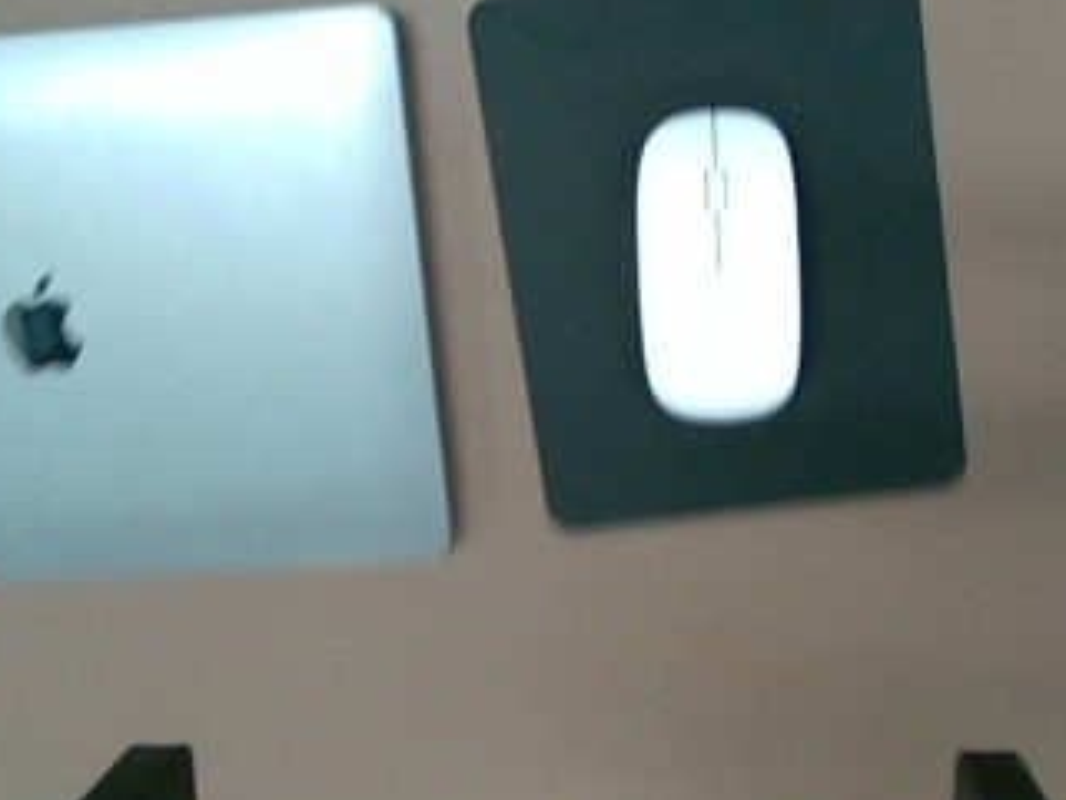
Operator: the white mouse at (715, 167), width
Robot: Maybe 0.058 m.
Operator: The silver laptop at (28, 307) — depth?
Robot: Close to 0.496 m.
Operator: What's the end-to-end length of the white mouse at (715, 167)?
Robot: Around 0.116 m long.
